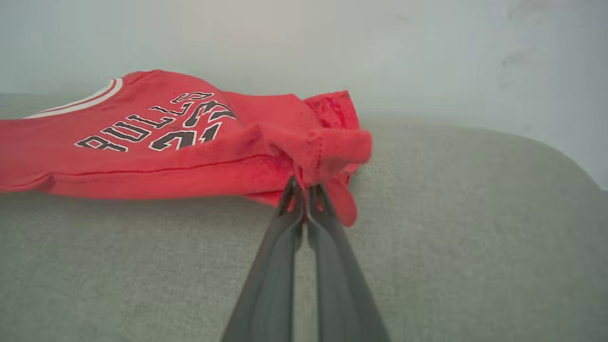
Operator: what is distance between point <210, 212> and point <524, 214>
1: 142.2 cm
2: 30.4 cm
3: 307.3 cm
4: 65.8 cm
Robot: 2
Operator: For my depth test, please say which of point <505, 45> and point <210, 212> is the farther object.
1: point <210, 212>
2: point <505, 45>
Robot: 2
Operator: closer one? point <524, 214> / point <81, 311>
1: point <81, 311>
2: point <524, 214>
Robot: 1
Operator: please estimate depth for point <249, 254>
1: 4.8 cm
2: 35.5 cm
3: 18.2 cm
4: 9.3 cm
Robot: 3
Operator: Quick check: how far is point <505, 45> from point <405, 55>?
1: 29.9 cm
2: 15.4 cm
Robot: 2
